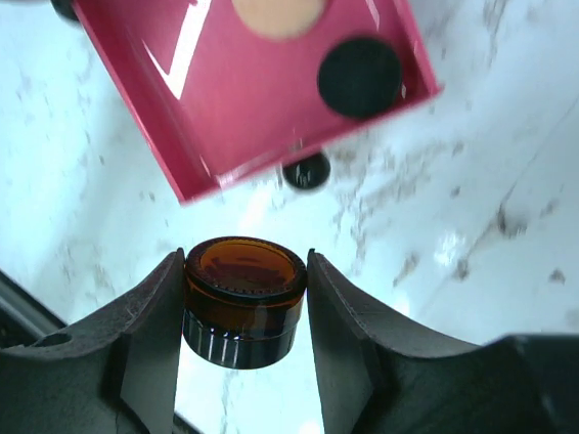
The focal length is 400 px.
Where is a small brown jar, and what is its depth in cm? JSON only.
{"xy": [247, 284], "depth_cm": 13.4}
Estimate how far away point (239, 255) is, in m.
0.15
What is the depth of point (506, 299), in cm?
27.9
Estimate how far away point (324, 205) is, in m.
0.31
